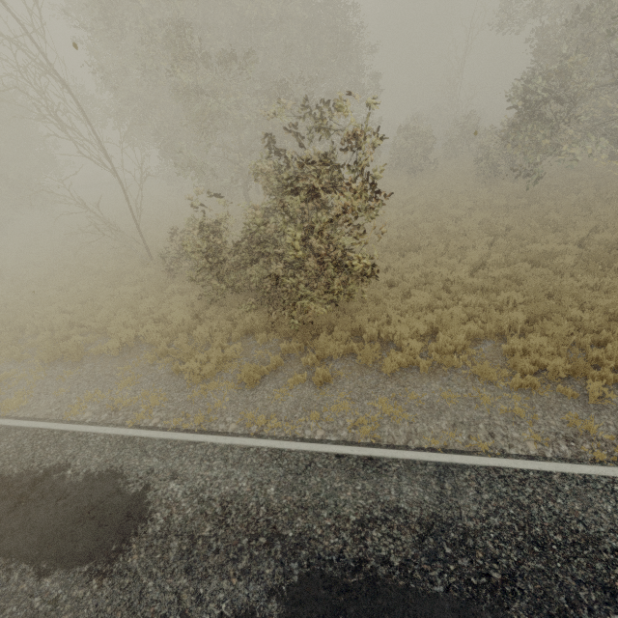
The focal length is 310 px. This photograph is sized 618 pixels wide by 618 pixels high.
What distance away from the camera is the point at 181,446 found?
6535 mm

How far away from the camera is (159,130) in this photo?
18.0 meters

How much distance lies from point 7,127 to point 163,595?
29674 mm

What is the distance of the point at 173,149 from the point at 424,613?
939 inches

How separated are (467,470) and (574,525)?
1450 mm

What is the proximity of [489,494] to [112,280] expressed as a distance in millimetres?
15626

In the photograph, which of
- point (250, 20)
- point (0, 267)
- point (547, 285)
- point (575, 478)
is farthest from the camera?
point (0, 267)

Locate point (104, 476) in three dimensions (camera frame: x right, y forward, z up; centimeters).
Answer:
(-406, 614, -333)

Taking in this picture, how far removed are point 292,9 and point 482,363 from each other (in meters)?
21.2

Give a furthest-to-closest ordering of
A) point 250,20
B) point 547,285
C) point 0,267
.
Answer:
point 0,267, point 250,20, point 547,285

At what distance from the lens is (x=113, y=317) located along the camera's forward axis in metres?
11.3

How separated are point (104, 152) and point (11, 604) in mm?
13956

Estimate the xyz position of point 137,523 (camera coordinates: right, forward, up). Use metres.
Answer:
(-2.94, 5.30, -3.69)

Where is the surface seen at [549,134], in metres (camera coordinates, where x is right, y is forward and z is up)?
(9.45, 12.12, 6.83)

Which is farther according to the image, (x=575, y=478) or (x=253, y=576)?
(x=575, y=478)

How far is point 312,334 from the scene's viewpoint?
9438 mm

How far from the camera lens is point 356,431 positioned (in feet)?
20.9

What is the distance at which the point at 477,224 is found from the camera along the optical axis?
44.3 feet

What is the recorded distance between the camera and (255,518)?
5.15 m

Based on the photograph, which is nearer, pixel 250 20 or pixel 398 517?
pixel 398 517

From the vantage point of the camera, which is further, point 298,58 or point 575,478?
point 298,58

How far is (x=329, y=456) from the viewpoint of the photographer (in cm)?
593
